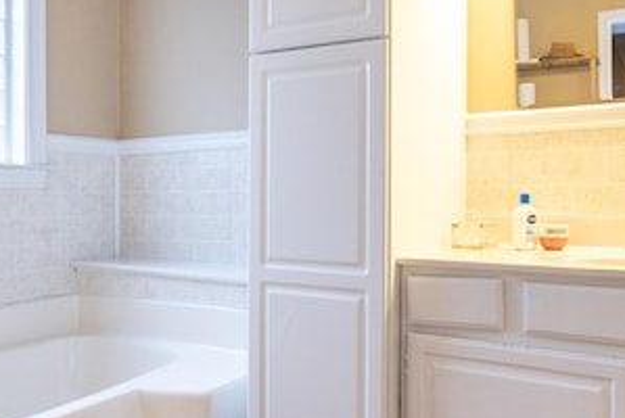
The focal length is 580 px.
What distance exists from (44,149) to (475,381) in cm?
222

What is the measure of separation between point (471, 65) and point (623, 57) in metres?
0.50

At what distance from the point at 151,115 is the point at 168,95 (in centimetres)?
15

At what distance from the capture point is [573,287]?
135 cm

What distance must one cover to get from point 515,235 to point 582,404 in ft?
1.89

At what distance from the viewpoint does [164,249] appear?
2944 mm

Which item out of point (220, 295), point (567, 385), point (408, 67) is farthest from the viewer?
point (220, 295)

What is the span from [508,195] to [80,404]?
1.49m

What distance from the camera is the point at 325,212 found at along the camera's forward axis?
5.36ft

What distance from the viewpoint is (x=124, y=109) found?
3120 mm

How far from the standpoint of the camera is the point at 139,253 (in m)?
3.04

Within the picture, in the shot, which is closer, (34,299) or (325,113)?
(325,113)

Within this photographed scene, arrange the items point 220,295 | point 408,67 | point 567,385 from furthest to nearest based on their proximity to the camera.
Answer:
point 220,295 → point 408,67 → point 567,385

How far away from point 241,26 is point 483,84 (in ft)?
4.02

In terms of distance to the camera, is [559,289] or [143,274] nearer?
[559,289]

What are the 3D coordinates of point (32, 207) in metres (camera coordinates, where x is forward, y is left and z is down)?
(2.75, 1.25, -0.01)

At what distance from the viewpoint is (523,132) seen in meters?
1.91

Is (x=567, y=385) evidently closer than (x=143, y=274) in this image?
Yes

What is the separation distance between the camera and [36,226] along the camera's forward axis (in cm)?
276

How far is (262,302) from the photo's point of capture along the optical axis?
177cm

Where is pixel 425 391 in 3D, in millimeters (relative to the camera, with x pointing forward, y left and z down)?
(1573, -313, 496)

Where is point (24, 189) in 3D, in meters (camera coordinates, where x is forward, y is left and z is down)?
(2.72, 1.27, -0.10)

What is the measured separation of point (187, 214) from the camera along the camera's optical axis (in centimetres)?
287
